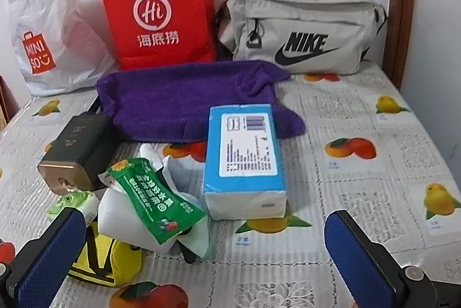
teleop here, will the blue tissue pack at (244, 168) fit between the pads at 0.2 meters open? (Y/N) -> Y
